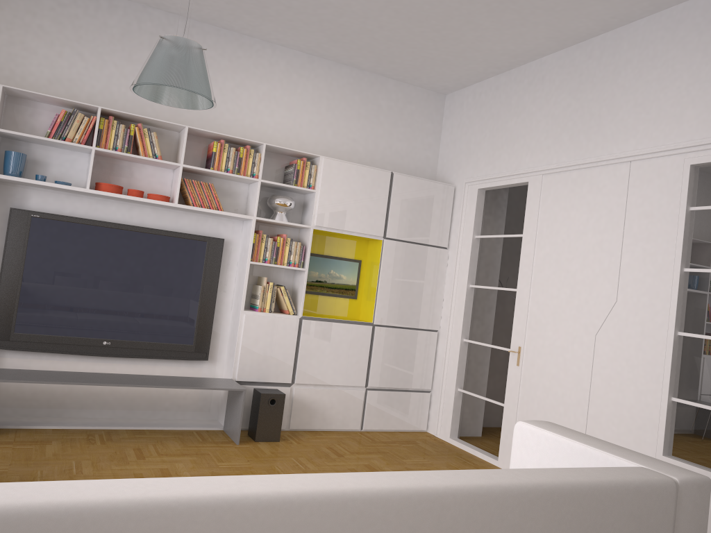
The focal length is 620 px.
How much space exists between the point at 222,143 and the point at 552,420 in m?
3.48

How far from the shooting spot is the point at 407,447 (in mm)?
5393

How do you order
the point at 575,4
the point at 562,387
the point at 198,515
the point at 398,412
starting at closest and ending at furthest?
the point at 198,515, the point at 575,4, the point at 562,387, the point at 398,412

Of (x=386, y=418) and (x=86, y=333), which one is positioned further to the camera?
(x=386, y=418)

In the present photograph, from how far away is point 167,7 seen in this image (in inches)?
207

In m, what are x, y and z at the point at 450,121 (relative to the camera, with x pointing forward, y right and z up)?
(6.47, 1.00, 1.39)

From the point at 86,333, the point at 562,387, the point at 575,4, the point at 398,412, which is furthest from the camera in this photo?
the point at 398,412

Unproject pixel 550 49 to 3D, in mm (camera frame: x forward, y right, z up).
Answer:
(5133, 1630, 1702)

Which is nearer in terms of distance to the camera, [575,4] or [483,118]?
[575,4]

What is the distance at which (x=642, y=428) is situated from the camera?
3973mm

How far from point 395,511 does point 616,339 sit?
321cm

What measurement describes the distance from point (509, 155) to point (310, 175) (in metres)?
1.80

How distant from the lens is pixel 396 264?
19.4 feet

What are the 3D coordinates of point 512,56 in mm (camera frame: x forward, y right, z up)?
(5375, 1373, 1721)

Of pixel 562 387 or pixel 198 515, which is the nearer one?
pixel 198 515

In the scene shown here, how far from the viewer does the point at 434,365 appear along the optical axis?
614 centimetres

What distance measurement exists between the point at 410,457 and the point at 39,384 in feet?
9.89

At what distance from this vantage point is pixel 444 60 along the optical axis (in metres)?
5.66

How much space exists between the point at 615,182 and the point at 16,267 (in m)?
4.51

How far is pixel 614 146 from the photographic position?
4486 mm

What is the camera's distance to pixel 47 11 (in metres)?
4.93

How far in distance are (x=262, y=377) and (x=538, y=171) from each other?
292 cm

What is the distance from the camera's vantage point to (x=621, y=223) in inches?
171
